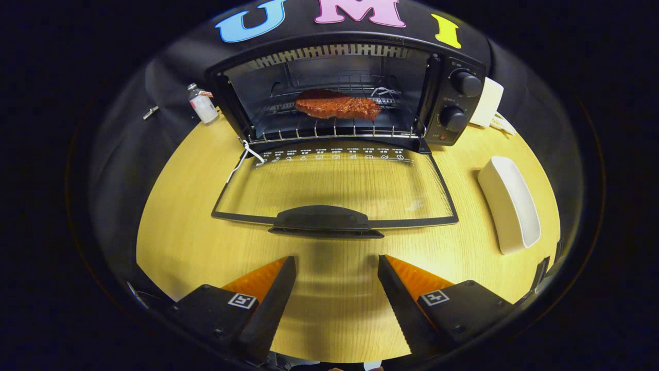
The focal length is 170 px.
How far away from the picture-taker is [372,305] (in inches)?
5.38

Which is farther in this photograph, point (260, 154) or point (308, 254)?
point (260, 154)

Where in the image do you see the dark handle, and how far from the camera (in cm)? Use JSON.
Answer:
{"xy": [322, 219], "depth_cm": 17.1}

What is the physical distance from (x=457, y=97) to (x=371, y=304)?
0.919 ft

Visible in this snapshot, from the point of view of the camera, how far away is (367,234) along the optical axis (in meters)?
0.175

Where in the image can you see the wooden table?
[180,242]

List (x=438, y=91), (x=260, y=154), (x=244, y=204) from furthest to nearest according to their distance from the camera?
1. (x=260, y=154)
2. (x=244, y=204)
3. (x=438, y=91)

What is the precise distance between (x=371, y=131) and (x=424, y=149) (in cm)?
7.8

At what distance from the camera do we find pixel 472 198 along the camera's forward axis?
182mm

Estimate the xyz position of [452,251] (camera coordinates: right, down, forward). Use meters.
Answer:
(0.140, 0.081, 0.152)

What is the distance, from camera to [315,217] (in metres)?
0.173

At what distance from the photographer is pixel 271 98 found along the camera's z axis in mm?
255

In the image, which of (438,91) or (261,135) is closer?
(438,91)

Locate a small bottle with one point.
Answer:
(202, 104)

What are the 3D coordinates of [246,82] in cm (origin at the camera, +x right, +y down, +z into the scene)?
(-12.6, -18.1, 16.4)

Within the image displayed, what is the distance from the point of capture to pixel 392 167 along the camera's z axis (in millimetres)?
225

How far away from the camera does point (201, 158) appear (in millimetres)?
302

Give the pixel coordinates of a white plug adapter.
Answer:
(489, 103)

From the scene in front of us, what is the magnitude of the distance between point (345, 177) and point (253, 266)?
7.17 inches

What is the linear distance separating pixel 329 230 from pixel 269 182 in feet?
0.434

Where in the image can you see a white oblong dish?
[509, 203]

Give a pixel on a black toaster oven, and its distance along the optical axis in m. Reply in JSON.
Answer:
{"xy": [453, 103], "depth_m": 0.132}

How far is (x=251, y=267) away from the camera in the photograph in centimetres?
17.3
